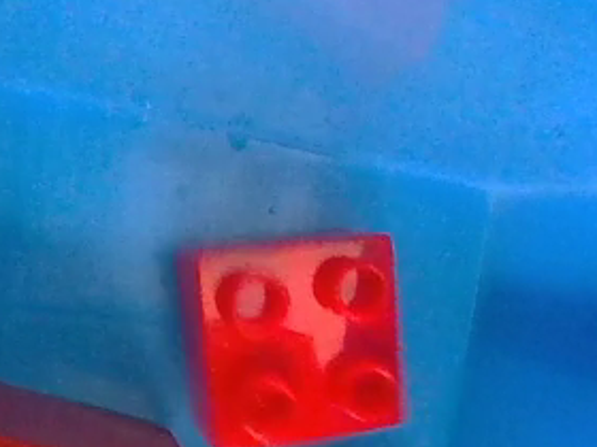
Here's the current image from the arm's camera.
- Which of point (231,303) and point (340,171) is at the greater distance from the camera?
A. point (340,171)
B. point (231,303)
- A
- Need depth of point (43,179) from the camera.
A. 9.0 cm
B. 13.1 cm
- B
- For this image, determine the depth of point (587,203).
A. 26.9 cm
B. 56.2 cm
C. 12.8 cm
- C
- What's the range from the camera to point (485,394)?
A. 14.4 cm
B. 7.9 cm
- A
- distance from camera to point (346,160)?
A. 31.1 cm
B. 14.3 cm
- B
- How far off is point (77,101) from whoever took this picture?
A. 36.9 cm
B. 13.3 cm
C. 26.3 cm
D. 18.7 cm
- B
